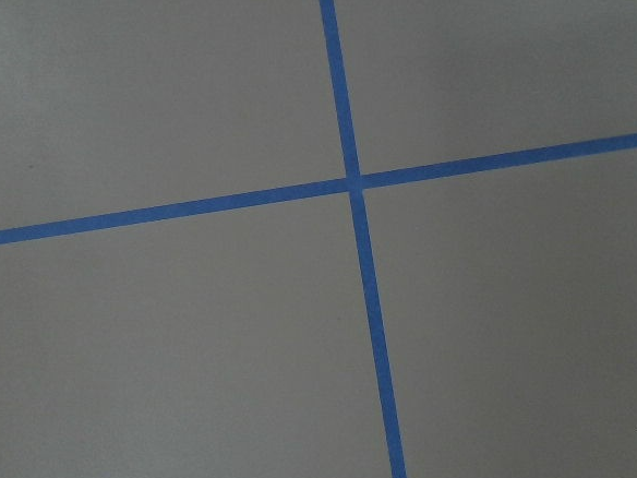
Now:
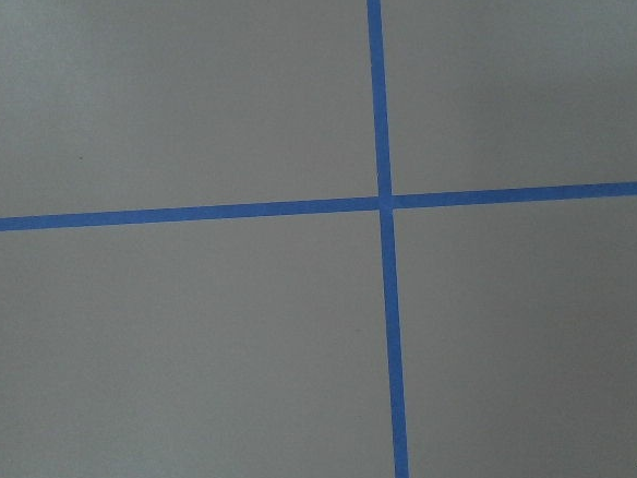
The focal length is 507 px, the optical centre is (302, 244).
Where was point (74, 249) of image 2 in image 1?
[34, 263]
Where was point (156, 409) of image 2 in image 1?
[137, 421]
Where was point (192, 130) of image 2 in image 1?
[144, 126]
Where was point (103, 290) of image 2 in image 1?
[68, 303]
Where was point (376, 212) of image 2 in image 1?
[346, 194]
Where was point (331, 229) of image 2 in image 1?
[300, 217]
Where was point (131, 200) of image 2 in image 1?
[87, 206]
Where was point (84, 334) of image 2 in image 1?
[54, 350]
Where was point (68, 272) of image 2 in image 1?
[30, 287]
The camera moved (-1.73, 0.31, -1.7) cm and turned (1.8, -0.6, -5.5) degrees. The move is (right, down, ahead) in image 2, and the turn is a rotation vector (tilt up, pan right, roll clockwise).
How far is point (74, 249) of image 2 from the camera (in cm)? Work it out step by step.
In image 1: (34, 263)
Lens distortion: small
Corrected for the turn = (34, 263) rotated by (-1.8, 0.6, 5.5) degrees = (39, 253)
Shift in x = 39 - 74 = -35 px
Pixels from centre = 39 - 302 = -263 px
Depth = (focal length * move right - pixels from centre * move ahead) / shift = (507 * (-1.73) - (-263) * (-1.7)) / (-35) = (-877.11 - 447.1) / (-35) = -1324.21 / (-35) = 37.8 cm
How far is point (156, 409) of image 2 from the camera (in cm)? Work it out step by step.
In image 1: (137, 421)
Lens distortion: small
Corrected for the turn = (137, 421) rotated by (-1.8, 0.6, 5.5) degrees = (124, 422)
Shift in x = 124 - 156 = -32 px
Pixels from centre = 124 - 302 = -178 px
Depth = (focal length * move right - pixels from centre * move ahead) / shift = (507 * (-1.73) - (-178) * (-1.7)) / (-32) = (-877.11 - 302.6) / (-32) = -1179.71 / (-32) = 36.9 cm
